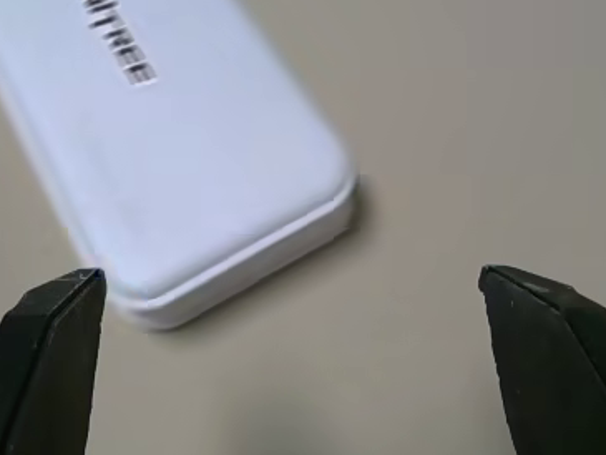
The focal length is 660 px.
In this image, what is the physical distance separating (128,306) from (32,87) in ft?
0.279

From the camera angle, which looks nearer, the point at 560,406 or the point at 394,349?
the point at 560,406

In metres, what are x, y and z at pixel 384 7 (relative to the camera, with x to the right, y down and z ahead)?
(0.030, -0.084, 0.256)

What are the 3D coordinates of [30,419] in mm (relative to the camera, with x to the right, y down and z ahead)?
(-35, 24, 80)

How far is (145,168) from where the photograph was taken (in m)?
0.207

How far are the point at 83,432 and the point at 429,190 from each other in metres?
0.154

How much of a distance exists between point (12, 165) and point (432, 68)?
0.509 feet

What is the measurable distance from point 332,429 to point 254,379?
28mm

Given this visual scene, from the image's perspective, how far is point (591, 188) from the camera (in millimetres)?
226

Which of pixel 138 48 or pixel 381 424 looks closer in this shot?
pixel 381 424

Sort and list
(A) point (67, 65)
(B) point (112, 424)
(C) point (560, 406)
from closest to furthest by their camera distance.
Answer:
(C) point (560, 406)
(B) point (112, 424)
(A) point (67, 65)

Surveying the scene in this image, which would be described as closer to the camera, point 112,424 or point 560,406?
point 560,406

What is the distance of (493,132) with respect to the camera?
0.776 ft

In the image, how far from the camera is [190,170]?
0.207 metres

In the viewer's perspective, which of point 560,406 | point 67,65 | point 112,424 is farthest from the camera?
point 67,65

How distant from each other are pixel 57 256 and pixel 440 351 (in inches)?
4.99

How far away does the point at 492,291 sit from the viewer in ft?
0.397

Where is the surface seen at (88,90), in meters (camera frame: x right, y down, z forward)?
(-0.072, -0.046, 0.218)

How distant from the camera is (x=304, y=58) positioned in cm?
24.6

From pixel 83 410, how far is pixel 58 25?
0.170 metres

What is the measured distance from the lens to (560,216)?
223mm

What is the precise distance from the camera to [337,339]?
20.5cm

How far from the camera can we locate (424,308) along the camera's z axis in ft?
0.686
